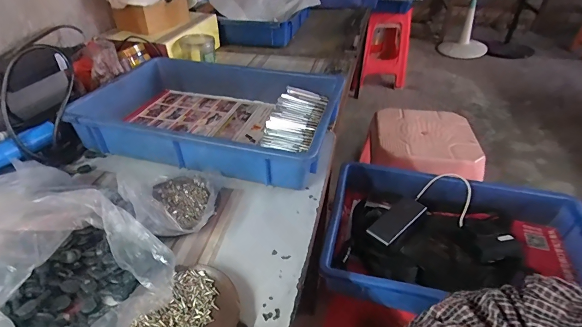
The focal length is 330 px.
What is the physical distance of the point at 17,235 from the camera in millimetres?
351

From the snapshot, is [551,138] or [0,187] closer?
[0,187]

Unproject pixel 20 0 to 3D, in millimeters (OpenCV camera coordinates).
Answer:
(-523, -315, 636)

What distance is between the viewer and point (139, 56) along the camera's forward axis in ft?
2.40

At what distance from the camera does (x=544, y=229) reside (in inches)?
25.57

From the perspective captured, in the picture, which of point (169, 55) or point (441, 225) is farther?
point (169, 55)

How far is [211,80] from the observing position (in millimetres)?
774

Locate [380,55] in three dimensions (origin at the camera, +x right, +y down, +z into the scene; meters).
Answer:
(0.682, -0.820, 2.575)

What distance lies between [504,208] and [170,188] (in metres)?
0.63

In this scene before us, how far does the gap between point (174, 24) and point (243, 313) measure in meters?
0.77

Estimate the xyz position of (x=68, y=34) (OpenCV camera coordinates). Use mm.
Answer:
(-495, -287, 731)

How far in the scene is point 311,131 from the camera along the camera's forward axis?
58.0cm

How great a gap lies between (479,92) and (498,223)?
5.768 feet

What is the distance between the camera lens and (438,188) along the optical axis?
2.207ft

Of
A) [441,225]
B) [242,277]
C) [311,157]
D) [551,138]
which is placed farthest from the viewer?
[551,138]

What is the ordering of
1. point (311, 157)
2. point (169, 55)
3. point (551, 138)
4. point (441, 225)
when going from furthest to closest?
point (551, 138) > point (169, 55) > point (441, 225) > point (311, 157)

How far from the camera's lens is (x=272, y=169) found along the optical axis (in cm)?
48.0

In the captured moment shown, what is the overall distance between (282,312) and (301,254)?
3.13 inches

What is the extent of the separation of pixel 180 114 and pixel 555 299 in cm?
64.4

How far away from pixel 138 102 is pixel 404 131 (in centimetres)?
72.8

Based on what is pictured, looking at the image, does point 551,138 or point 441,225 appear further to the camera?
point 551,138

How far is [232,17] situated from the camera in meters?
1.06

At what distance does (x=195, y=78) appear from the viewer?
2.540 ft
